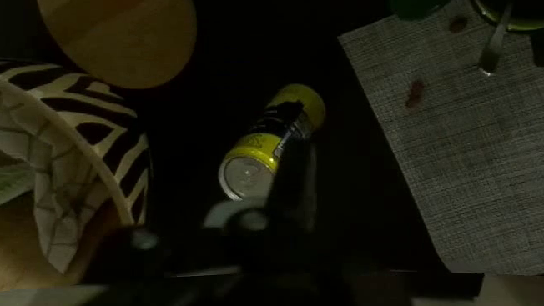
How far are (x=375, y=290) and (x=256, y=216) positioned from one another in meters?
0.035

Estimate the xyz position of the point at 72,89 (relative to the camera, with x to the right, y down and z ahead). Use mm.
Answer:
(-191, -63, 627)

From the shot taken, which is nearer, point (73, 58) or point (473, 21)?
point (473, 21)

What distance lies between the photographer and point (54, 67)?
677 mm

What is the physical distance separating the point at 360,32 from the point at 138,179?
0.267 meters

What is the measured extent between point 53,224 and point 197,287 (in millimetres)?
641

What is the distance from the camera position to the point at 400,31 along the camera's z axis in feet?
1.869

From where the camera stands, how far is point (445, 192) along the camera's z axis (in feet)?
2.111

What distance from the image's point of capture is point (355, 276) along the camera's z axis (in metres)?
0.094

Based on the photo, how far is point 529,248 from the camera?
2.103 ft

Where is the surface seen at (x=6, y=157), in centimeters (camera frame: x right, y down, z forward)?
(-29.1, 0.2, 73.5)

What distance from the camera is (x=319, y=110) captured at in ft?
2.050

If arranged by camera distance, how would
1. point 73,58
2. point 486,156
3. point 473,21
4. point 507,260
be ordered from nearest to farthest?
1. point 473,21
2. point 486,156
3. point 507,260
4. point 73,58

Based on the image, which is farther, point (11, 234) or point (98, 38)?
point (11, 234)

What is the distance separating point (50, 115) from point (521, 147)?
1.444 feet

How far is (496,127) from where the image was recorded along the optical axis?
22.96 inches

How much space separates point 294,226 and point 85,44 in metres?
0.631

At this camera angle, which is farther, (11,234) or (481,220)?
(11,234)

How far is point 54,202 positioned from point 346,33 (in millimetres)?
361

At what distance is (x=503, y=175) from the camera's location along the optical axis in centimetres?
60.8

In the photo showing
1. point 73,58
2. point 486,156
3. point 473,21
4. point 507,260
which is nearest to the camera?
point 473,21

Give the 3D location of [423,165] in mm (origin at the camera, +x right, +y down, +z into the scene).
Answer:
(161, 14, 637)

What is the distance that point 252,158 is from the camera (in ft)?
1.757
